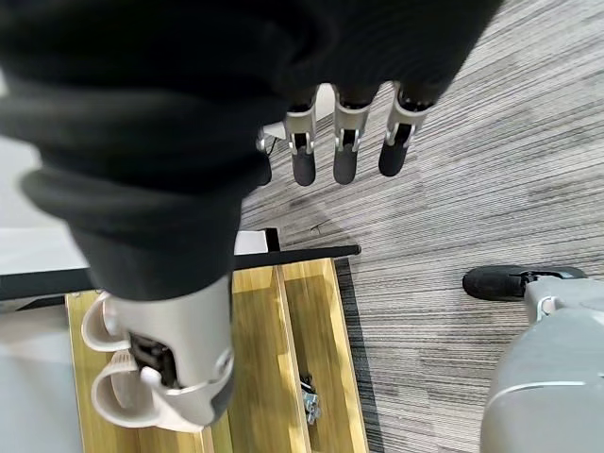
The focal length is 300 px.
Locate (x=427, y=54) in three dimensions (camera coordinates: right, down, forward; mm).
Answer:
(28, -39, 61)

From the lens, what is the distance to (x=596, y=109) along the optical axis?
0.464 meters

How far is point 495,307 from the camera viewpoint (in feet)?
1.842

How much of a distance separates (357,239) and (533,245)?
0.342 meters

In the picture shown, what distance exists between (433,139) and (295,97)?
1.990 feet

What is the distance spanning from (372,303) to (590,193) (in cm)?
44.3

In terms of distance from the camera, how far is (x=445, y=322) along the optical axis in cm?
61.8

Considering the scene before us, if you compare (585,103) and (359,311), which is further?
(359,311)

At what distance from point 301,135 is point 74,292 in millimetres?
293

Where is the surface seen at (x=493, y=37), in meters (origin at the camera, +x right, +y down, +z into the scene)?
(0.383, -0.384, 0.550)

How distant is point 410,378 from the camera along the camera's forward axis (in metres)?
0.668

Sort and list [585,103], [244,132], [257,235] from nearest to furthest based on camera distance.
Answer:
[244,132]
[585,103]
[257,235]

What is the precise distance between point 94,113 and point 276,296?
51.6 cm

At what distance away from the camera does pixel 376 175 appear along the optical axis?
70.6 centimetres

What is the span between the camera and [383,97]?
2.255 ft

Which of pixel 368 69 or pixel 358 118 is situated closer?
pixel 368 69

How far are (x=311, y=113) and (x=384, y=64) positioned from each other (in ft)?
0.272

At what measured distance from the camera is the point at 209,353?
0.064 metres

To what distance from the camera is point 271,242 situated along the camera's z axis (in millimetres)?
908

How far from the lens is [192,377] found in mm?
65

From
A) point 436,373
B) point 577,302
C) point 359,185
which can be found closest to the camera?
point 577,302

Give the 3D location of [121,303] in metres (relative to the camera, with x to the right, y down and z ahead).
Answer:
(-0.030, 0.011, 0.053)

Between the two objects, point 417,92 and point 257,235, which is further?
point 257,235
